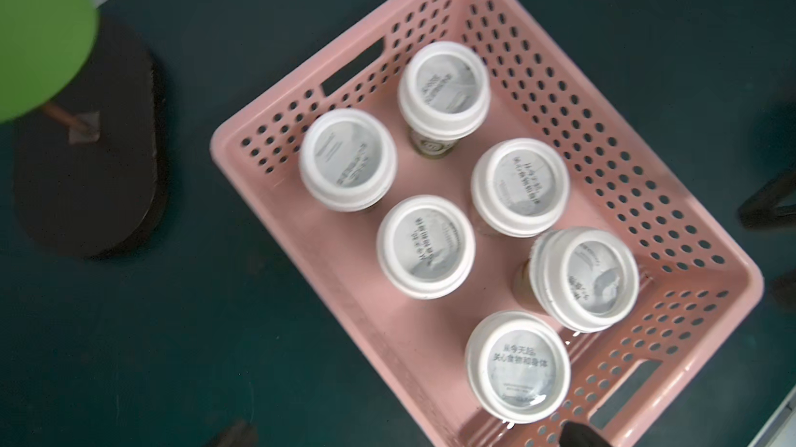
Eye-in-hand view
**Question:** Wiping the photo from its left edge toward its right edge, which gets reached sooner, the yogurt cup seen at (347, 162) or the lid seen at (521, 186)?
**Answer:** The yogurt cup

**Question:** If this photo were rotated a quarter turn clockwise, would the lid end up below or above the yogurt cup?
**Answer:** Below

